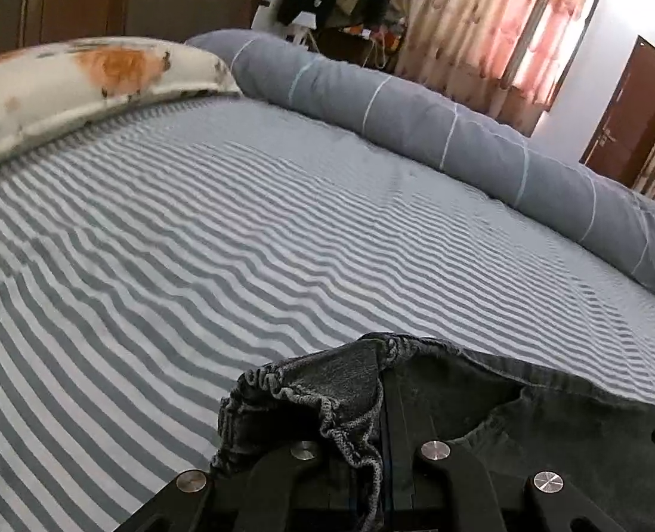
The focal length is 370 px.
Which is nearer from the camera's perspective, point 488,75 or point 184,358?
point 184,358

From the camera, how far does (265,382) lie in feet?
0.337

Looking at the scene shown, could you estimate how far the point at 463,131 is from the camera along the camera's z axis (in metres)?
0.733

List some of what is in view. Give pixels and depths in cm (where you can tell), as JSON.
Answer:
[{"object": "gathered elastic waistband", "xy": [483, 403]}, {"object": "long grey rolled duvet", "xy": [454, 127], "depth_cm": 73.5}, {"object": "striped grey-and-white bed sheet", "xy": [186, 235], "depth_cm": 31.0}, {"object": "floral white-and-orange pillow", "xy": [67, 93]}]

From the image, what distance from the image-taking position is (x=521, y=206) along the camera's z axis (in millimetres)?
729

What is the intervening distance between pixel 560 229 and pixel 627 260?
0.217 m

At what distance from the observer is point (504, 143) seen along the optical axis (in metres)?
0.732

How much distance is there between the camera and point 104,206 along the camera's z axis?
0.308 m

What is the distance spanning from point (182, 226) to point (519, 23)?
3.249 metres

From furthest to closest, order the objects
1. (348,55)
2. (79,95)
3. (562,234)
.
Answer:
(348,55)
(562,234)
(79,95)

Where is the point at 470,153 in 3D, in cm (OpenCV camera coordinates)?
(30.4, -24.7, 72.6)

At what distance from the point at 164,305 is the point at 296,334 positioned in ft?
0.323

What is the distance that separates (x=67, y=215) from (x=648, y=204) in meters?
1.184

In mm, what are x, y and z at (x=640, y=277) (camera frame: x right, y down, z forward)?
(797, 19, 690)

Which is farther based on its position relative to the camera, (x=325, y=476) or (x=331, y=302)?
(x=331, y=302)

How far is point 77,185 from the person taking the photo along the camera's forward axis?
1.047ft

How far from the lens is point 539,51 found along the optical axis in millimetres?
2310

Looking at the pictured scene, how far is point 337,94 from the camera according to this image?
2.473 ft
